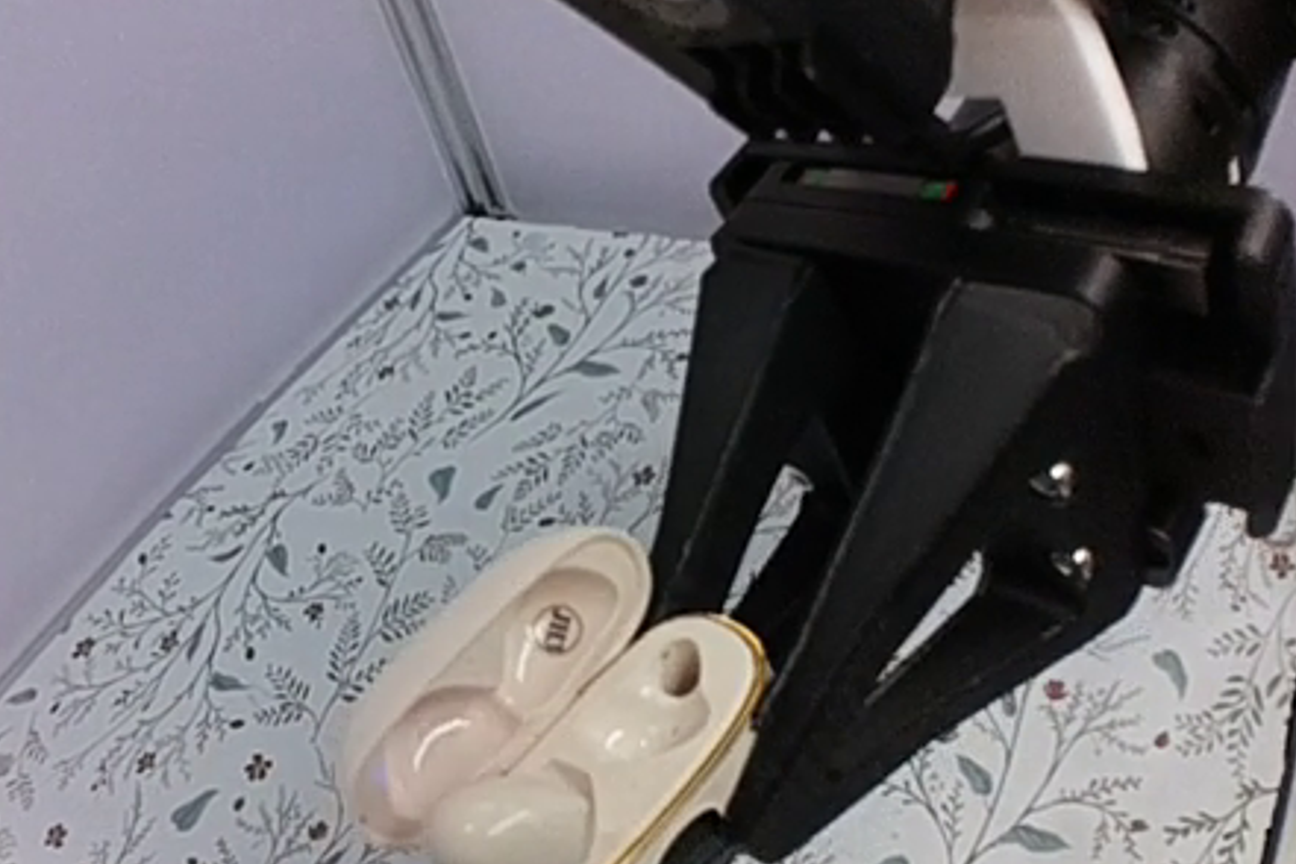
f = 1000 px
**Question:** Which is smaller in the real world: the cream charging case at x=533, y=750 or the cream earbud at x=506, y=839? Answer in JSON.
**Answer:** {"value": "cream earbud"}

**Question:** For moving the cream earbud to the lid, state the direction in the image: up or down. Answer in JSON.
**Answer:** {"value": "up"}

